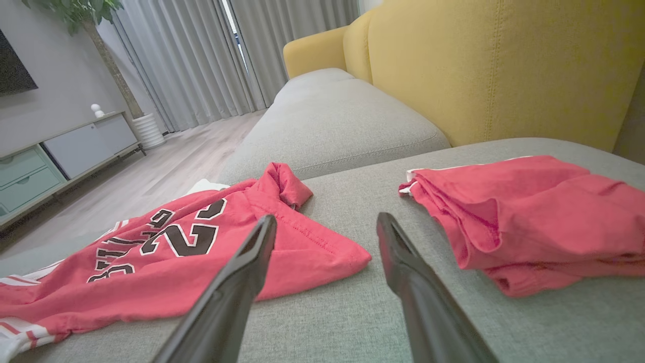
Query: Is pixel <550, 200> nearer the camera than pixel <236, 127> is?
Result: yes
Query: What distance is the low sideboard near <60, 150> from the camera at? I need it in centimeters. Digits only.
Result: 177.8
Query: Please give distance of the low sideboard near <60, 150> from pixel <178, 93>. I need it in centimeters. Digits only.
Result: 184.4
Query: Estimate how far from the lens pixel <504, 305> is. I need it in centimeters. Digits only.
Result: 15.6
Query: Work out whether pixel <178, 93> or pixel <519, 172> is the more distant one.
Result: pixel <178, 93>
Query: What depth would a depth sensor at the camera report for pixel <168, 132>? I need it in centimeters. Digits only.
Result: 350.8
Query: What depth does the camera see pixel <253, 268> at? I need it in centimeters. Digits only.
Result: 8.1
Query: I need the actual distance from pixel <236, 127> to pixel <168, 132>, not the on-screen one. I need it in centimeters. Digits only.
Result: 146.5
